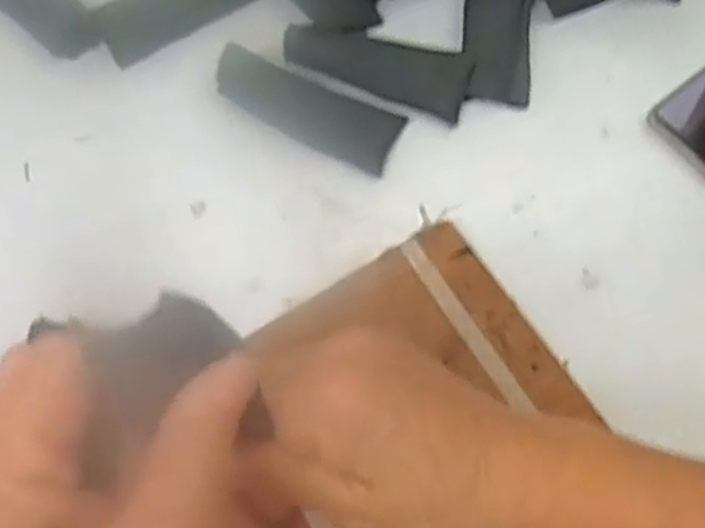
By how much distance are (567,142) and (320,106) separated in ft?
0.46

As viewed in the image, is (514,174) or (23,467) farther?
(514,174)

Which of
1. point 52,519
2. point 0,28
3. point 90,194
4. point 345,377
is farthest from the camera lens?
point 0,28

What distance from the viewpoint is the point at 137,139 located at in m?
0.51

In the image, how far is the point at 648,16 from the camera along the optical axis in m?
0.53

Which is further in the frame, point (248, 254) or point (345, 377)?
point (248, 254)

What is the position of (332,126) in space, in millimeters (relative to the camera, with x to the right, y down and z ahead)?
(-11, -76, 498)

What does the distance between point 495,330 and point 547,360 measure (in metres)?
0.03

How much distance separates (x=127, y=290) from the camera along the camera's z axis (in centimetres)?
47.4

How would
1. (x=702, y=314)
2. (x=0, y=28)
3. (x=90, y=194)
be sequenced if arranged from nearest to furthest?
(x=702, y=314)
(x=90, y=194)
(x=0, y=28)

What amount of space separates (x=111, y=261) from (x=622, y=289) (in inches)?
10.57

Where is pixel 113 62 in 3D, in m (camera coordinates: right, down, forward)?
(-0.140, -0.119, 0.537)

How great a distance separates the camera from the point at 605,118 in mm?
499

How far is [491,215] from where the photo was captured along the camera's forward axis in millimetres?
481

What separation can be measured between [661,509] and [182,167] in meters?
0.32

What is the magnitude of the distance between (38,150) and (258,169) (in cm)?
12.9

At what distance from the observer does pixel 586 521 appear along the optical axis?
286 mm

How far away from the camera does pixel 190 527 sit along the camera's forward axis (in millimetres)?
212

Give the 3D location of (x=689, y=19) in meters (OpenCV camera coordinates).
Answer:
(0.201, -0.146, 0.527)

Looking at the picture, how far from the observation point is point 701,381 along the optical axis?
44.5cm

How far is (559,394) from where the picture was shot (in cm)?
42.4

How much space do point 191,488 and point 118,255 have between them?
0.29 metres

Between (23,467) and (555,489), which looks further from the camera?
(555,489)
